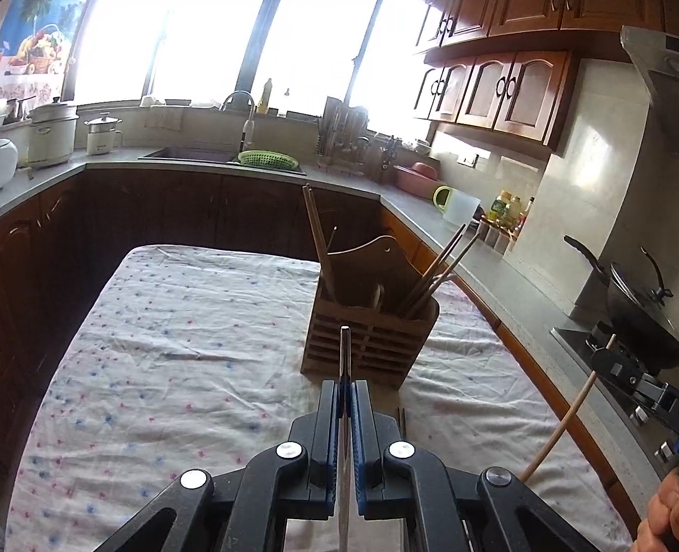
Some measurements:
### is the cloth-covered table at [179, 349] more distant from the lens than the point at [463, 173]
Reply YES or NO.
NO

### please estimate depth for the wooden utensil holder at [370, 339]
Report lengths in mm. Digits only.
397

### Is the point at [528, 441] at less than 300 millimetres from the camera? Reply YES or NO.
NO

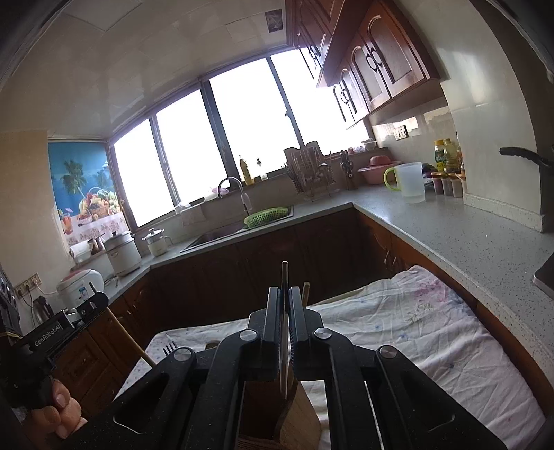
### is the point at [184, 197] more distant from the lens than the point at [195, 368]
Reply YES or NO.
YES

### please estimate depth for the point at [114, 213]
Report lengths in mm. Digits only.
1629

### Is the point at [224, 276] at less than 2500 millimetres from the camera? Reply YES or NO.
YES

